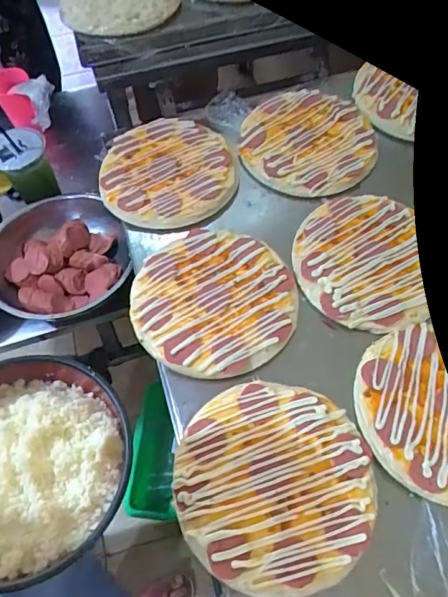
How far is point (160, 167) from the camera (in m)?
0.654
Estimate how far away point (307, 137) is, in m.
0.673
